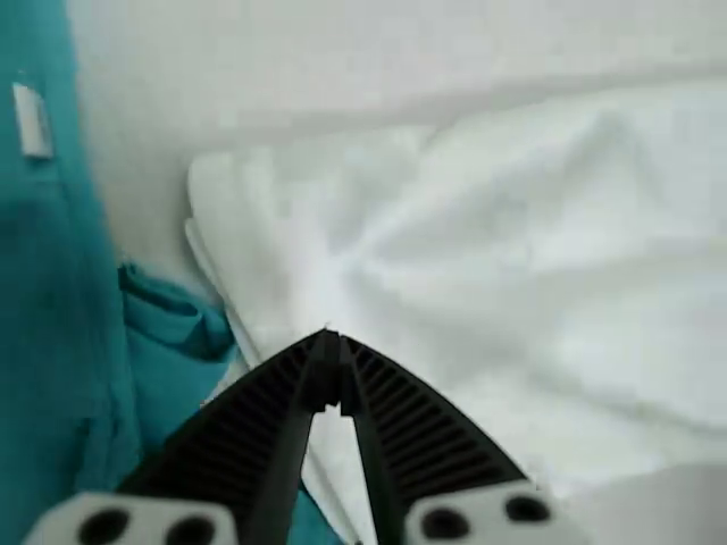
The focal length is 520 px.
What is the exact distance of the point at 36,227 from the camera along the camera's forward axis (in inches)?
4.83

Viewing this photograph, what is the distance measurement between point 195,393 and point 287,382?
5.1 cm

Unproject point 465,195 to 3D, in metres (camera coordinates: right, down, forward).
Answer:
(0.031, -0.019, 0.139)

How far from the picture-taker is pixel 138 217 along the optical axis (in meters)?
0.134

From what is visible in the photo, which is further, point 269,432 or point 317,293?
point 317,293

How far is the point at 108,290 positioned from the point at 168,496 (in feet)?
0.234

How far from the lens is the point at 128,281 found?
138 mm

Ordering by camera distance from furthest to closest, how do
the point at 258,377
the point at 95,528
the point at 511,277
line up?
the point at 511,277 → the point at 258,377 → the point at 95,528

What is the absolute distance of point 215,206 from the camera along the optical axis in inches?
5.31

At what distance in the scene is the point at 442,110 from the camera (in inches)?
5.16

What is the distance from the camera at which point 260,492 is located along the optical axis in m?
0.081

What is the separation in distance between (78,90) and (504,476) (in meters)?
0.121

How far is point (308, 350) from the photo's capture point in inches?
4.79

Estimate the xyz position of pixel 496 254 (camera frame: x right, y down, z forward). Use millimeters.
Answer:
(42, -3, 149)

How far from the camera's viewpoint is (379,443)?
9.1 cm

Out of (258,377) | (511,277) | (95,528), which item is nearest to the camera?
(95,528)

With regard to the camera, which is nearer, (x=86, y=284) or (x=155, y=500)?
(x=155, y=500)

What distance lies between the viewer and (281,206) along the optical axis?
0.447ft

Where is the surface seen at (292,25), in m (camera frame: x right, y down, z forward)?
(-0.013, -0.054, 0.116)

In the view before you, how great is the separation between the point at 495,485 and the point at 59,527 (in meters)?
0.063

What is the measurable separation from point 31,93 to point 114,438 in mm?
90

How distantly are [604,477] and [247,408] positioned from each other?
0.514 ft

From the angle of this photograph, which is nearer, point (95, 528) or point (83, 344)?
point (95, 528)
